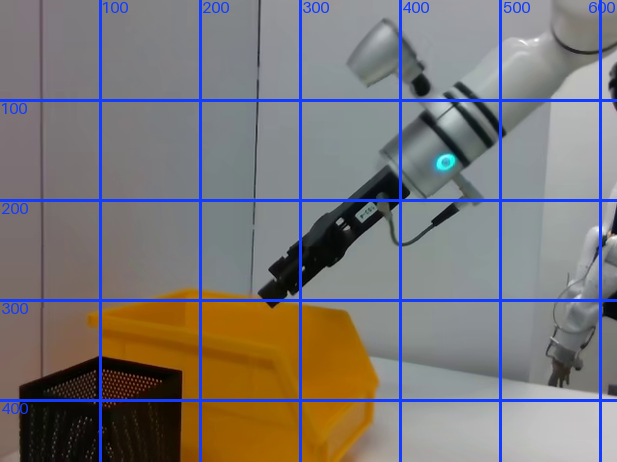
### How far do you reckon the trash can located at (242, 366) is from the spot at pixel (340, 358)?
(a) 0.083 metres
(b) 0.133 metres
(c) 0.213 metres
b

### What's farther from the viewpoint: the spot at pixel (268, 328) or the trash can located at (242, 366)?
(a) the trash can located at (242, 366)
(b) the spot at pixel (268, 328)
b

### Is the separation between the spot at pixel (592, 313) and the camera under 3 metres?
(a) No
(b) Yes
b

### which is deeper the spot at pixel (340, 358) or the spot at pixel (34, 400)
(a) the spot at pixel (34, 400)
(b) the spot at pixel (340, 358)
b

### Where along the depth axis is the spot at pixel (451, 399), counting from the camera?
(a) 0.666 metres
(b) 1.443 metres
a

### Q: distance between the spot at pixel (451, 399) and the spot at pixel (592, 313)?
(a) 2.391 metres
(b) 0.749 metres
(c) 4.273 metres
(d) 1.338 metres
d

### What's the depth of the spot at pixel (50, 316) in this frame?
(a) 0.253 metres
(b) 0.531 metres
b

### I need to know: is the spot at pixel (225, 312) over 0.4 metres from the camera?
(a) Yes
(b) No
a

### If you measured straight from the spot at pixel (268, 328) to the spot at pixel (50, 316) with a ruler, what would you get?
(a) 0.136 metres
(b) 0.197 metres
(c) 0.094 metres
b

